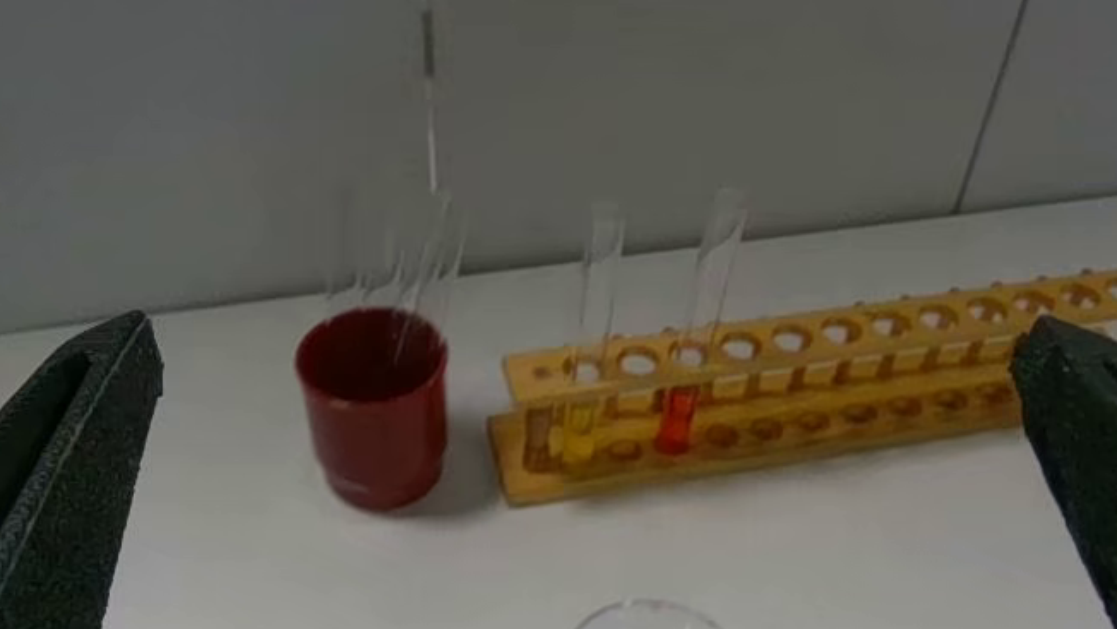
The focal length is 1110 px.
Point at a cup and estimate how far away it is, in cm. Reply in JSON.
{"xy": [376, 350], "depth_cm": 62.1}
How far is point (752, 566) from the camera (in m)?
0.59
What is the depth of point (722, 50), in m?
0.71
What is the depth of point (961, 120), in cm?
77.8
